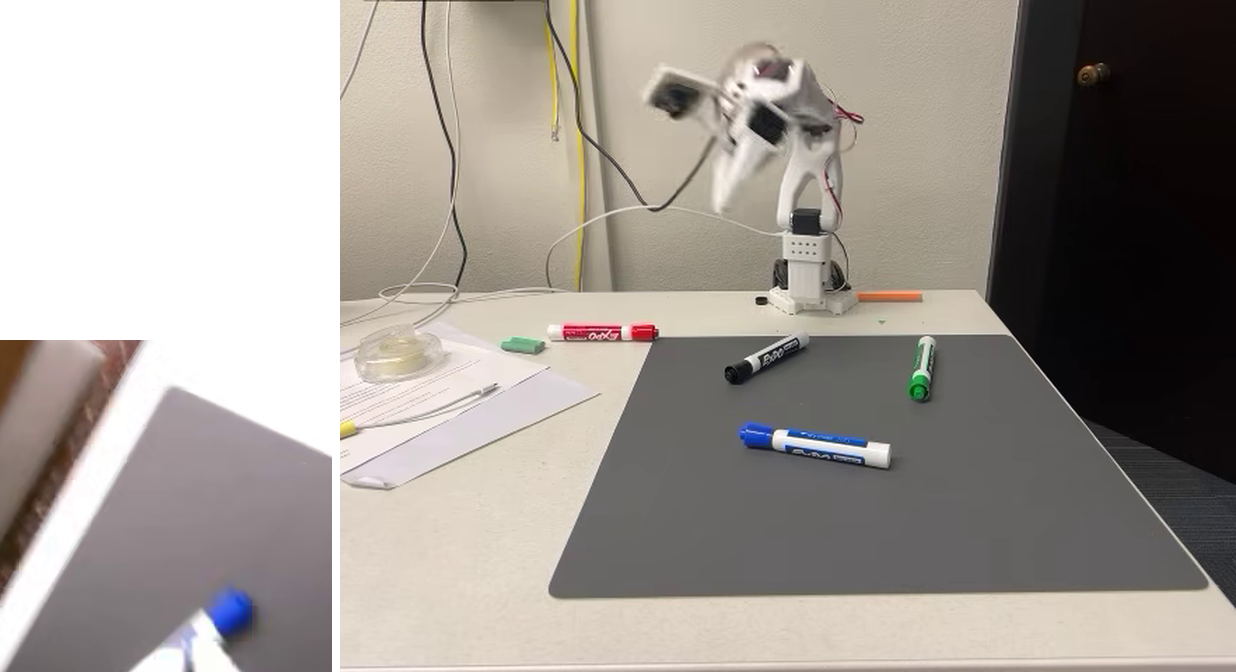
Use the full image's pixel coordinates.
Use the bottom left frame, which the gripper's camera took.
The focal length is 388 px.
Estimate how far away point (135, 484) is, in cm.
34.4
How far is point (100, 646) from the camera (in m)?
0.320
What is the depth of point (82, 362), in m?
0.761
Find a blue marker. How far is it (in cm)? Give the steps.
Location: (228, 610)
Edge pixels: (197, 612), (222, 641)
Size in the image = sqrt((222 - 197)^2 + (641 - 612)^2) = 38 px
Physical size ≈ 2.5 cm
Depth = focal length * physical size / size in the image = 388 * 2.5 / 38 = 25.5 cm
